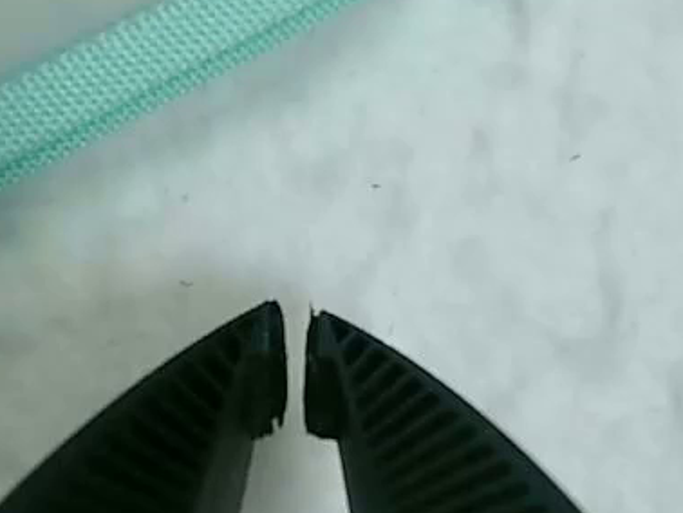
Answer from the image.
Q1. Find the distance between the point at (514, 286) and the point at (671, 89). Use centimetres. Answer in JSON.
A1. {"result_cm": 4.8}

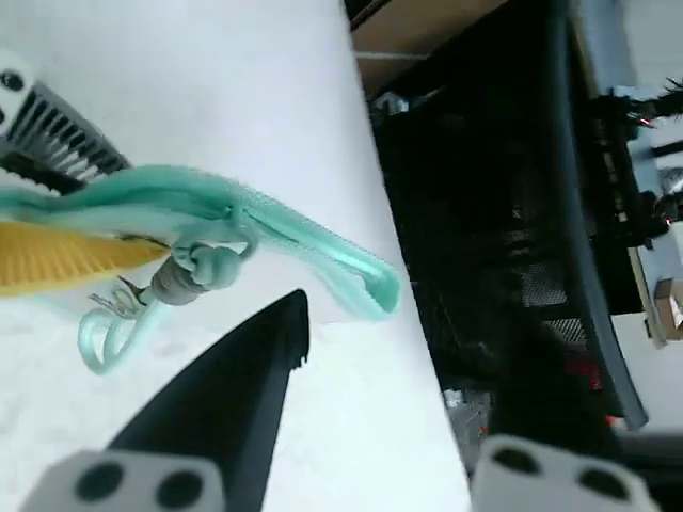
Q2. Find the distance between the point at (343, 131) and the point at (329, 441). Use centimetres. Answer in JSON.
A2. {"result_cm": 29.8}

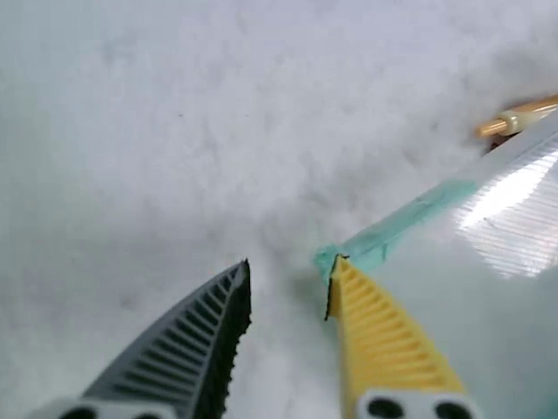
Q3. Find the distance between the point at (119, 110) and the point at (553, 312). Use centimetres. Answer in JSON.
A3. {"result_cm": 21.5}

